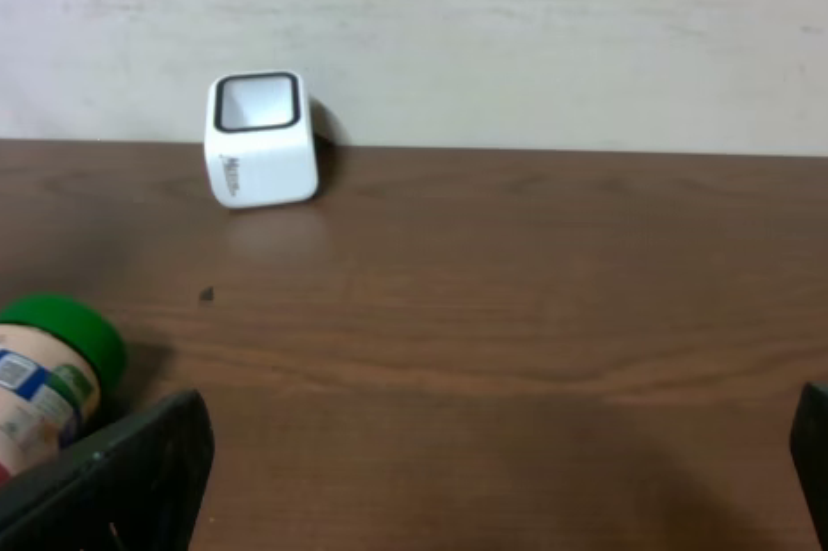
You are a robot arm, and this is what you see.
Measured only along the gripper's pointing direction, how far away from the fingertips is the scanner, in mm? 389 millimeters
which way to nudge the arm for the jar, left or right Left
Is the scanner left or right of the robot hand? Left
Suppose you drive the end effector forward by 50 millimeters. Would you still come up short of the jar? Yes
